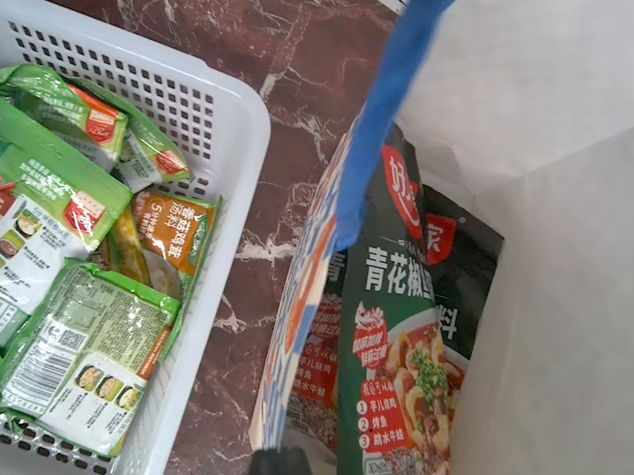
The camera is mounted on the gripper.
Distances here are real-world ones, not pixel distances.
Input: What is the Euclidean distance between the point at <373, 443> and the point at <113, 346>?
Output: 201 millimetres
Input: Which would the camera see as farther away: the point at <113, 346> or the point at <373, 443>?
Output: the point at <113, 346>
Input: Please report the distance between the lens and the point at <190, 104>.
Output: 316 millimetres
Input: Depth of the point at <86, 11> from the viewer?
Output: 392 millimetres
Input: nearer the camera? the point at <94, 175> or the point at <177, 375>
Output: the point at <177, 375>
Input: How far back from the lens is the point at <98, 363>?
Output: 291 millimetres
